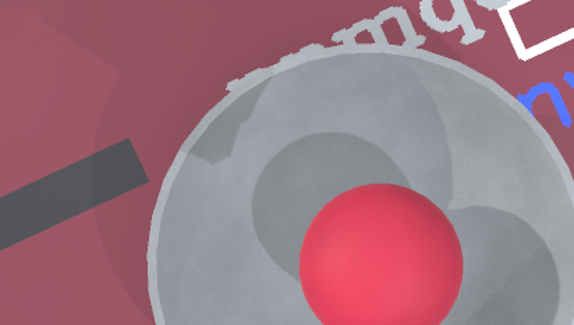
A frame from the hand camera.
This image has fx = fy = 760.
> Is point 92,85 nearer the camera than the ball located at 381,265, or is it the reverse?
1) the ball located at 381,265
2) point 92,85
1
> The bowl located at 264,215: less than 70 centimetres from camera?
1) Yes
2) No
1
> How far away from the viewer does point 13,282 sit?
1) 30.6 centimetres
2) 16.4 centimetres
1
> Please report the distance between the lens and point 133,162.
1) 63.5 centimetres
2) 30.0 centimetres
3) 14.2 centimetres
2
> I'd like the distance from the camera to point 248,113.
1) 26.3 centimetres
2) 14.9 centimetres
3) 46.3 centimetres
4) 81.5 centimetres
1
